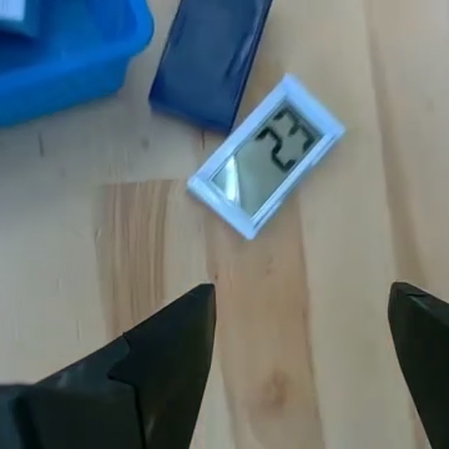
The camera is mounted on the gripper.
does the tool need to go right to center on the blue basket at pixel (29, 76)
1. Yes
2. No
2
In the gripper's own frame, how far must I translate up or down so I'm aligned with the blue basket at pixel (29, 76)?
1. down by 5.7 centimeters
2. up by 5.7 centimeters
2
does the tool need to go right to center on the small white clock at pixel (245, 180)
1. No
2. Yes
1
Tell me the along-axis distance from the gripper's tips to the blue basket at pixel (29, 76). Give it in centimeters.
1.7 centimeters.
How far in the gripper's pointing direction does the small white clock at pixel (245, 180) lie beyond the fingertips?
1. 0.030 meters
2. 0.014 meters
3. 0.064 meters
3
